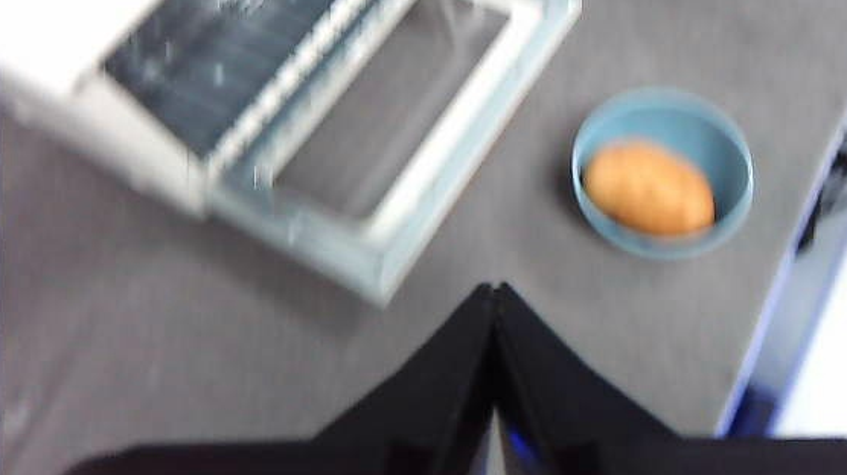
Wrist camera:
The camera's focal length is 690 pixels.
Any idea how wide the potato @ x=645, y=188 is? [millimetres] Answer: 60mm
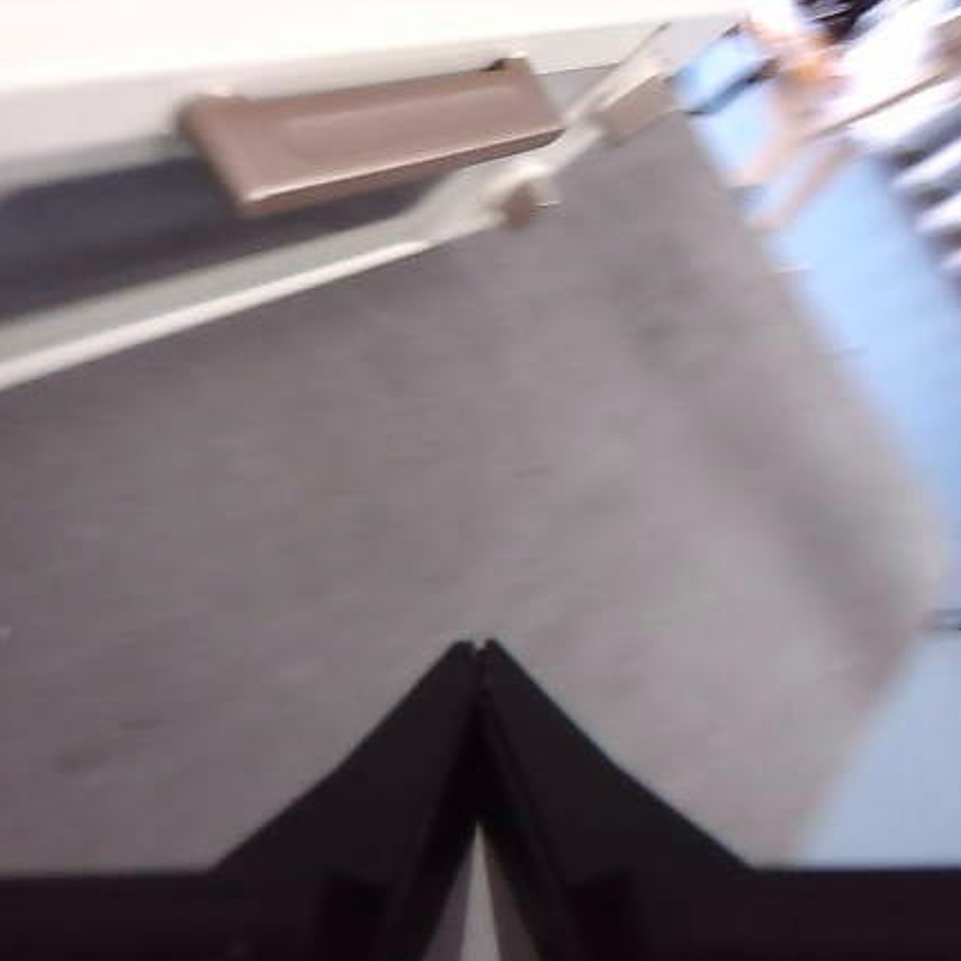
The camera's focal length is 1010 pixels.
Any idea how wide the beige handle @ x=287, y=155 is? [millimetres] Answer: 27mm
